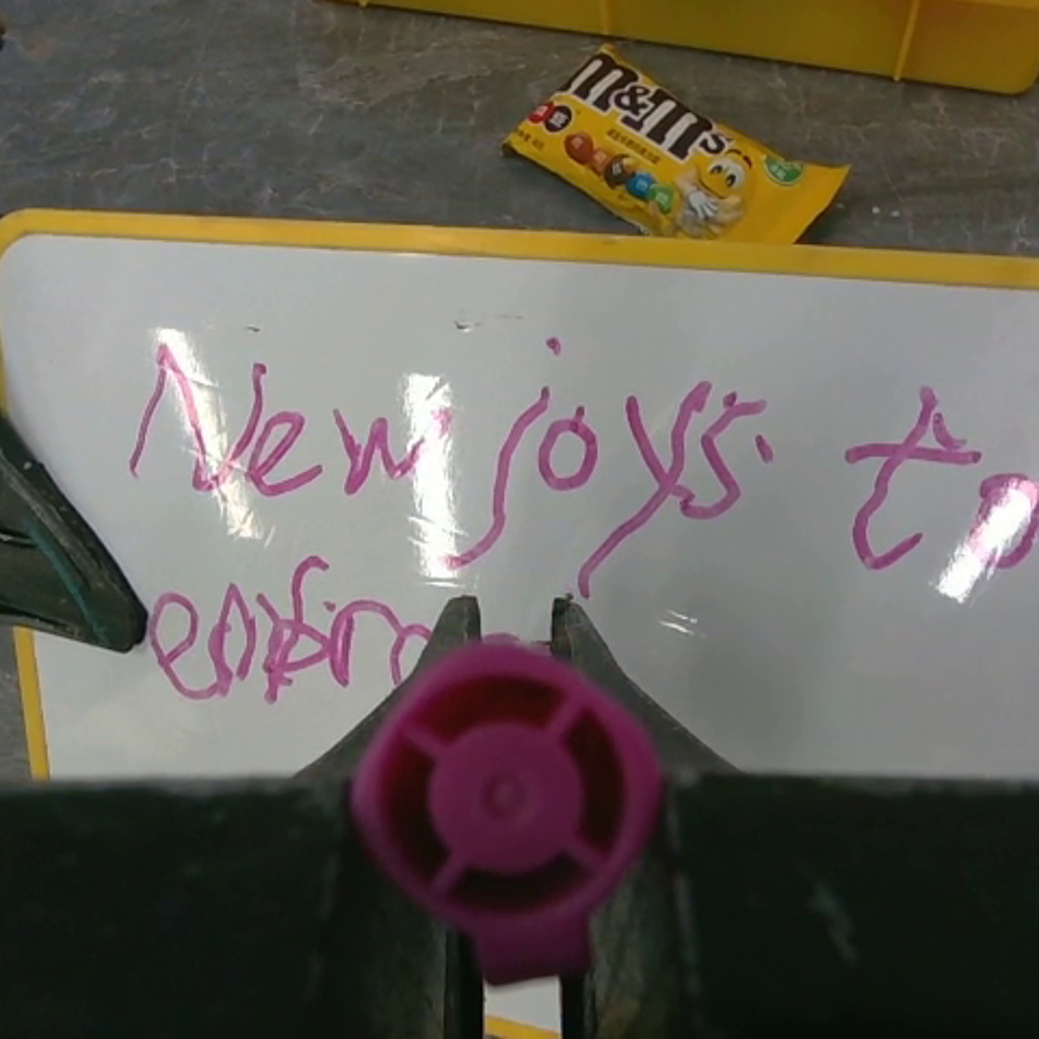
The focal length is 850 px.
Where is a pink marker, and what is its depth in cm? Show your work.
Pixel: (505, 795)
Endpoints: (437, 916), (596, 686)
Apparent size = sqrt((596 - 437)^2 + (916 - 686)^2) = 280 px
Physical size: about 1.8 cm
Depth = focal length * physical size / apparent size = 850 * 1.8 / 280 = 5.5 cm
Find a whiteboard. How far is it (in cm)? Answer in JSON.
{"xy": [886, 509], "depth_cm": 16.9}
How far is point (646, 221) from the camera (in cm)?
33.1
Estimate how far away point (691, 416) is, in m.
0.17
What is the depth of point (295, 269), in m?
0.19
